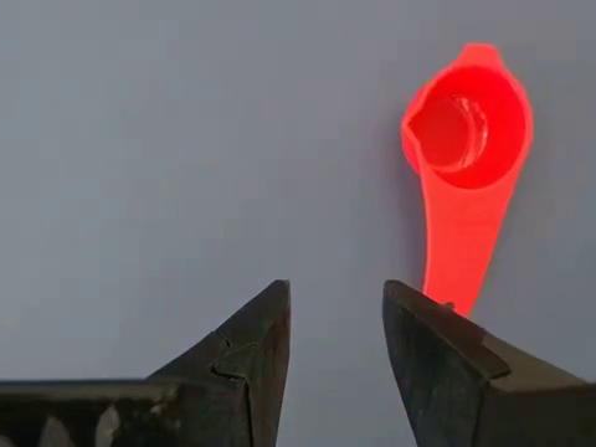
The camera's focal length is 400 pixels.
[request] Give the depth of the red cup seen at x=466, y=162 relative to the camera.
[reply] Around 18.5 cm
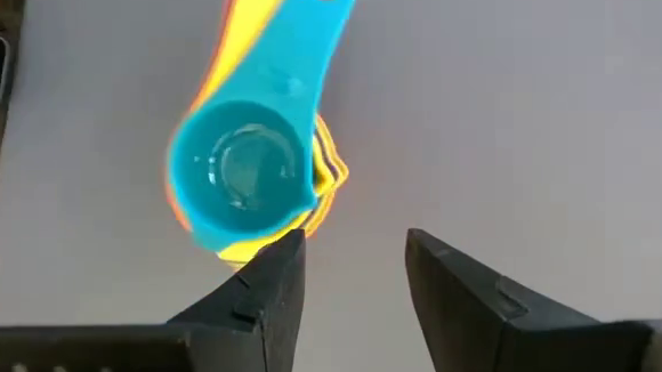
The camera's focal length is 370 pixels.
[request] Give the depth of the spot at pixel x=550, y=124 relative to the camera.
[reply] Around 23.4 cm
